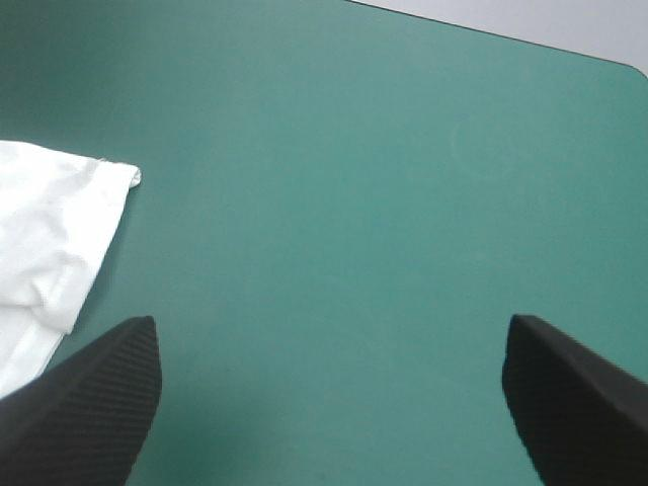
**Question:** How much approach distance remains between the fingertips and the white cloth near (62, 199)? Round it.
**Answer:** Estimated 20 centimetres.

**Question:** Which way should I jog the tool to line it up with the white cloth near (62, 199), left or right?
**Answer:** From what I can see, left.

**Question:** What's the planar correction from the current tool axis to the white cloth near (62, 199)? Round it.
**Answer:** Go 17 centimetres to the left and 3 centimetres down.

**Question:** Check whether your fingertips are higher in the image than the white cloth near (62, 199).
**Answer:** No.

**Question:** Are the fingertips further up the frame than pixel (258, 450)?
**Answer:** Yes.

